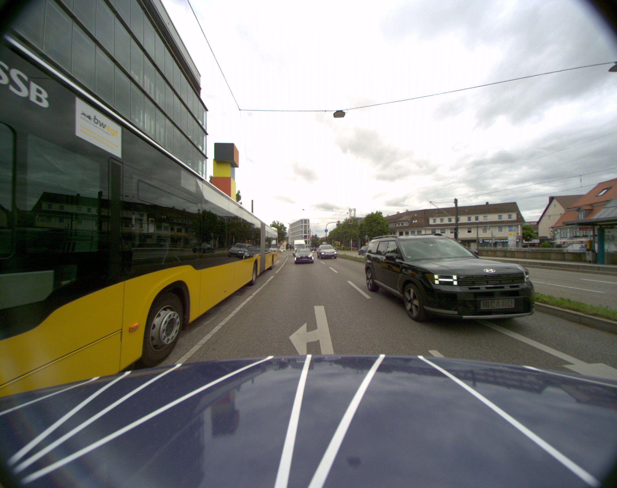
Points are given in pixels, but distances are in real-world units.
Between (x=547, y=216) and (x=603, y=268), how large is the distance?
5864 cm

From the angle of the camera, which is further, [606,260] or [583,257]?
[583,257]

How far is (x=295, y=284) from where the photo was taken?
374 inches

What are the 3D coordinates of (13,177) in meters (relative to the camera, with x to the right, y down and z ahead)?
(-1.93, -0.45, 1.42)

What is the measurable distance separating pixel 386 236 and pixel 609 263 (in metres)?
44.5

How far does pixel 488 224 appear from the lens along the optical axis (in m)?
52.2

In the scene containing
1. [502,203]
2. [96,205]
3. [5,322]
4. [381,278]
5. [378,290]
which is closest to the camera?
[5,322]

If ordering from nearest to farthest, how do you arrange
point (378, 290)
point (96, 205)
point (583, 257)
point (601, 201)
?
point (96, 205) < point (378, 290) < point (583, 257) < point (601, 201)

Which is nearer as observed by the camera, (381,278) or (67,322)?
(67,322)

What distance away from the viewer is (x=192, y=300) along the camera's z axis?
3665mm

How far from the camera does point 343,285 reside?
9161 millimetres

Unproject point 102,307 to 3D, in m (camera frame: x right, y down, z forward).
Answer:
(-1.89, 0.56, 1.98)

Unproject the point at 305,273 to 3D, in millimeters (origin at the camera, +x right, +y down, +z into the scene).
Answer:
(-237, 1629, 13146)

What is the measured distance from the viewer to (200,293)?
4.10 metres

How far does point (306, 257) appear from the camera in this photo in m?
18.9

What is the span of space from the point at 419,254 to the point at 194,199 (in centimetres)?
576

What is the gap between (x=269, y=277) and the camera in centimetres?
1166

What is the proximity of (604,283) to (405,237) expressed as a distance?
5571 cm

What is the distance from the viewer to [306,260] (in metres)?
19.0

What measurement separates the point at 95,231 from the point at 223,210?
3.19 metres

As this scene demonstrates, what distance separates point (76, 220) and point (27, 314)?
72cm

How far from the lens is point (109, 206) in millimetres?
2038

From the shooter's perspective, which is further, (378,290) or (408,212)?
(408,212)
